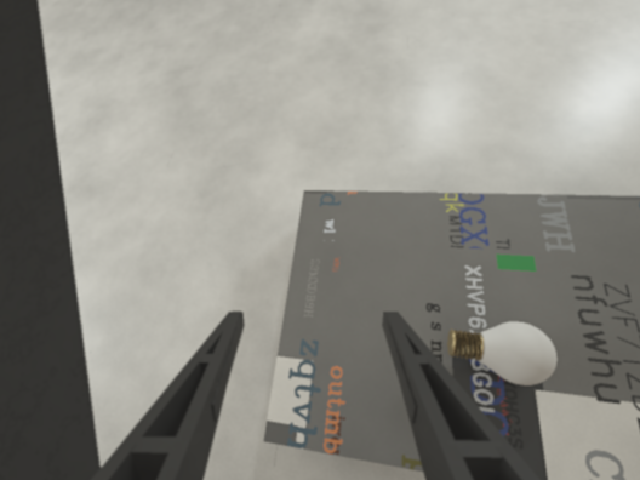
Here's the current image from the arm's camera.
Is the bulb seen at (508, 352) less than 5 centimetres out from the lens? no
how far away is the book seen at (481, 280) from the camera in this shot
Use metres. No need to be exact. 0.17
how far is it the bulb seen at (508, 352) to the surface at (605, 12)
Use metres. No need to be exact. 0.33
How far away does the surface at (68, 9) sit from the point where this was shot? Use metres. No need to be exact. 0.43
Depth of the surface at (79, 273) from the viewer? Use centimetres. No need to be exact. 24
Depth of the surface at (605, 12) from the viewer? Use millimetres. 292
